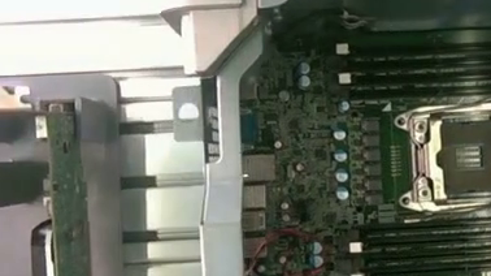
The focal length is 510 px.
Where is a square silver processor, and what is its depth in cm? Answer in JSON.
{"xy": [469, 154], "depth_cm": 36.3}
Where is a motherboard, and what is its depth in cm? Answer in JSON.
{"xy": [429, 169], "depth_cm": 35.8}
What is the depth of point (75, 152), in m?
0.331
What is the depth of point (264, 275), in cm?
35.9
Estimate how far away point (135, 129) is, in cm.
38.0
